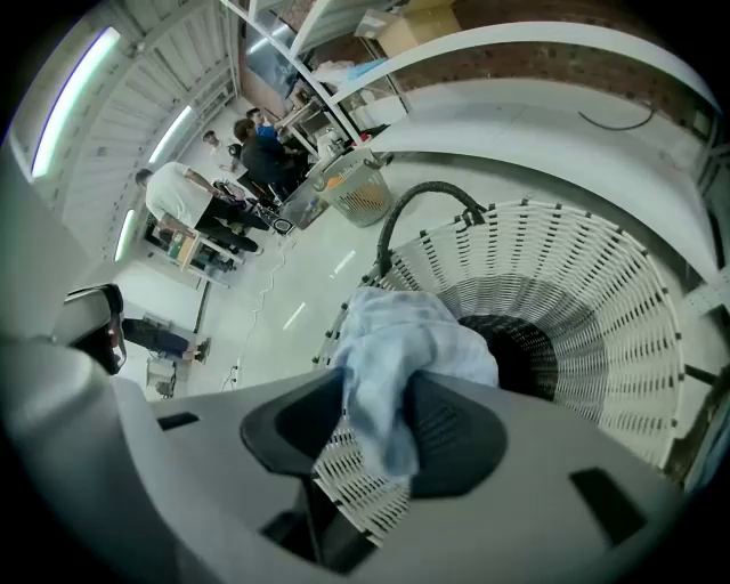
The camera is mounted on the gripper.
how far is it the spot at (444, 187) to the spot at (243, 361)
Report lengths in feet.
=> 5.3 feet
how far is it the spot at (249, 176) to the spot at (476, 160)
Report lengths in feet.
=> 6.6 feet
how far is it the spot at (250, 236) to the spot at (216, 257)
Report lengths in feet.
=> 2.4 feet
